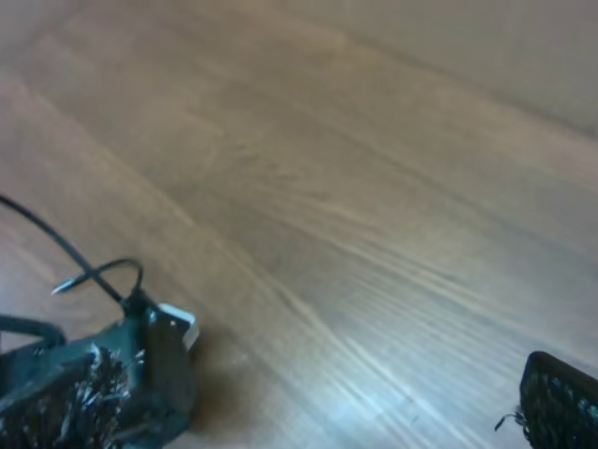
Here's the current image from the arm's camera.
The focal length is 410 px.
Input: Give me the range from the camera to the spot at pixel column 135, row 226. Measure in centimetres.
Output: Its depth is about 53.4 centimetres.
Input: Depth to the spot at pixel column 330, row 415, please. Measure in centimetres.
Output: 38.7 centimetres, roughly.
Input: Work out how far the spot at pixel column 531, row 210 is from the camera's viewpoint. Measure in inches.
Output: Maybe 17.5 inches.
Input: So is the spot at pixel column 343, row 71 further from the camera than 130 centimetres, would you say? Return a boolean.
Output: False
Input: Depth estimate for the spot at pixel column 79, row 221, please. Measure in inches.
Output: 21.8 inches, roughly.
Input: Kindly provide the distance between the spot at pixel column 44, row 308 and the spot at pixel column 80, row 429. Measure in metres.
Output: Somewhere around 0.497 metres.
